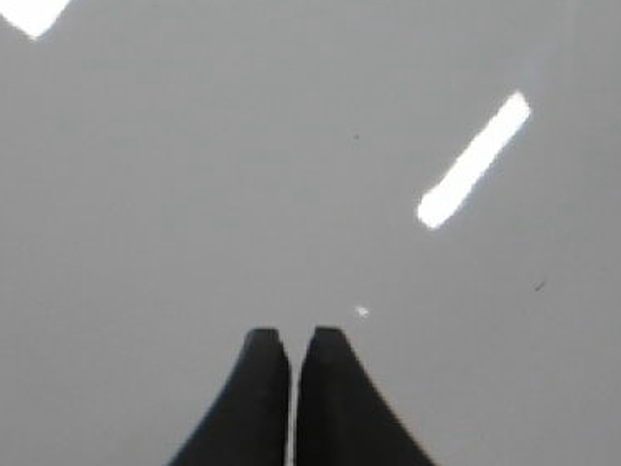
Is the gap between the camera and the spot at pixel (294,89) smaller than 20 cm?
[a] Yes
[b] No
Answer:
[b]
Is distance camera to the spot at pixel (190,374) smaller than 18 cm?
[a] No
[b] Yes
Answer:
[a]
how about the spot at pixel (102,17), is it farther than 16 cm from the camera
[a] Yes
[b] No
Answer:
[a]
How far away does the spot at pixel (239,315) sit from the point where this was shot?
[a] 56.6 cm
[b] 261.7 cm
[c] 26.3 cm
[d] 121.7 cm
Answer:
[c]
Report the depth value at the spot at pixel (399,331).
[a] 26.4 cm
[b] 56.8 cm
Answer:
[a]
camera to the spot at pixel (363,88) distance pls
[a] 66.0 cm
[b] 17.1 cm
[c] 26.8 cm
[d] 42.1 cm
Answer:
[c]
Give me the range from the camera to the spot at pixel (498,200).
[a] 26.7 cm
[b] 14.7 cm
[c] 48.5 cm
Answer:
[a]
